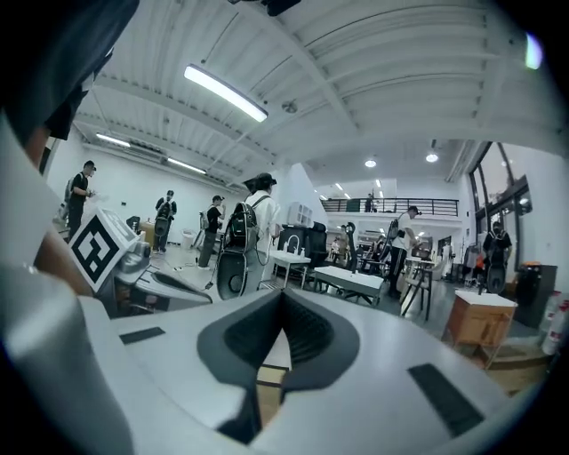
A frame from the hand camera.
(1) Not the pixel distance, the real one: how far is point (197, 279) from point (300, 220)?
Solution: That's roughly 3149 mm.
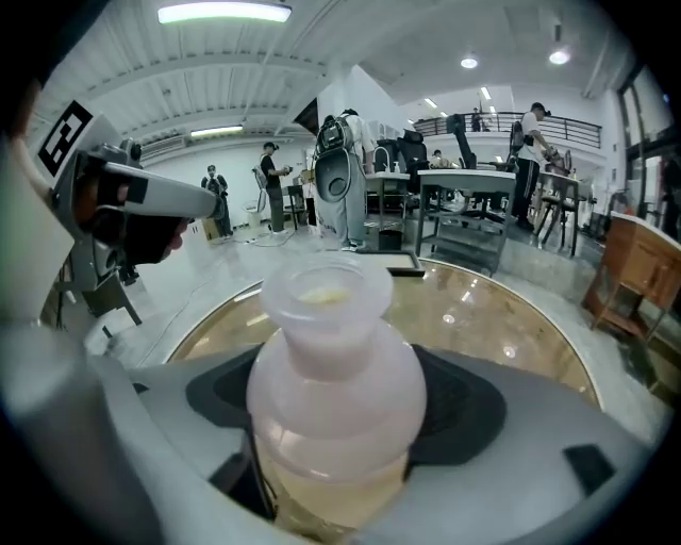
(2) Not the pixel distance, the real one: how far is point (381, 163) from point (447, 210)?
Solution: That's roughly 960 mm.
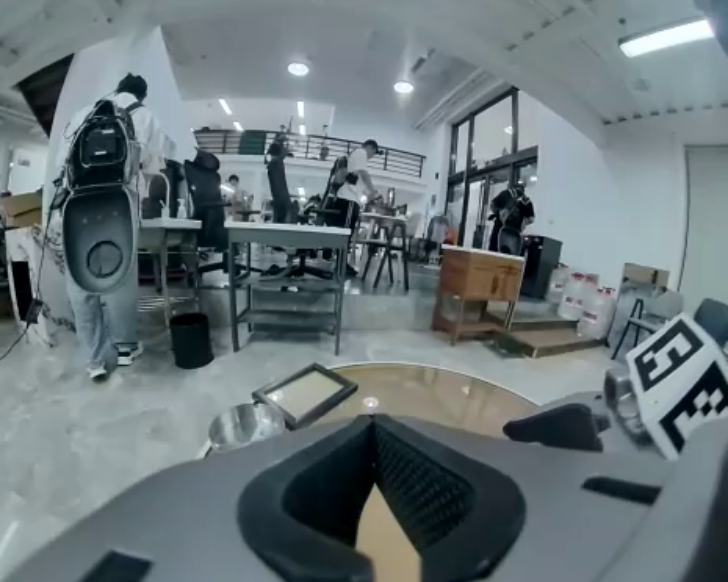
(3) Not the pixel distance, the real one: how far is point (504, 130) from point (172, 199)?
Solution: That's roughly 5847 mm.
